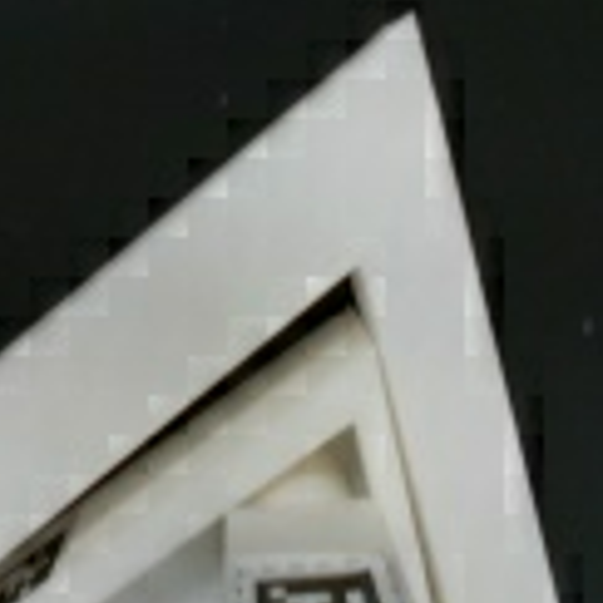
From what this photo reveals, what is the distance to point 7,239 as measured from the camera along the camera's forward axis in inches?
6.86

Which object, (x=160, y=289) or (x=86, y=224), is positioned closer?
(x=160, y=289)

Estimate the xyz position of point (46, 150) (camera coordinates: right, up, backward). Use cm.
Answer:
(-5.8, 1.9, -17.4)

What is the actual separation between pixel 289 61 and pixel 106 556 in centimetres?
7.3

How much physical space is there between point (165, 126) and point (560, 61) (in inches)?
3.50

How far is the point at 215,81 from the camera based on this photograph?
0.576 feet

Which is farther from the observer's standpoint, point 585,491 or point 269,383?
point 585,491

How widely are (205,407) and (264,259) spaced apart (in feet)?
0.093

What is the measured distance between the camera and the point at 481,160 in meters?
0.182

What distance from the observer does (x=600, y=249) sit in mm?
186

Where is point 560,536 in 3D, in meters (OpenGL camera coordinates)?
(0.061, -0.032, -0.191)

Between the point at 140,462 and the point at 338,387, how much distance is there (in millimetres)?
46

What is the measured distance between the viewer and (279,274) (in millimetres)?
152

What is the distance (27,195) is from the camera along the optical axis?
0.174m

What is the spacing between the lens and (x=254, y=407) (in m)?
0.160

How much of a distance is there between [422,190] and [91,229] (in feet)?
0.245

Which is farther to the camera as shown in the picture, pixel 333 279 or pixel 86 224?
pixel 86 224

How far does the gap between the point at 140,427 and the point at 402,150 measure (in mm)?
59

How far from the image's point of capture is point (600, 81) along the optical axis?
18.3cm

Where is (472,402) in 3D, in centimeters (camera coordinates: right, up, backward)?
(3.3, -1.1, -15.6)

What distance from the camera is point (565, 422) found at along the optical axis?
18.9 cm
